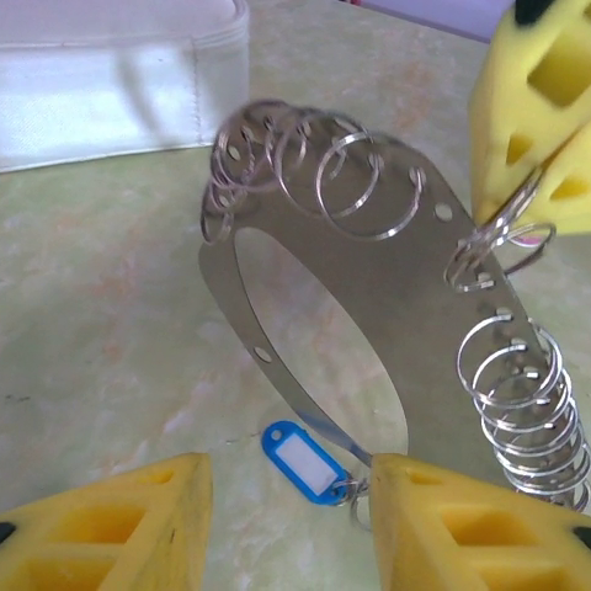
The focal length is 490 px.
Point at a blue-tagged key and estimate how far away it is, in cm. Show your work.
Position in the image: (302, 463)
Endpoints: (266, 430), (346, 500)
Apparent size = √((346 - 266)² + (500 - 430)²) = 106 px
Actual size ≈ 5.2 cm
Depth = focal length · actual size / apparent size = 490 · 5.2 / 106 = 24.0 cm
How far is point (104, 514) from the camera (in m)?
0.072
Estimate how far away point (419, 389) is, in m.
0.137
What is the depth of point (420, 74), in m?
0.510
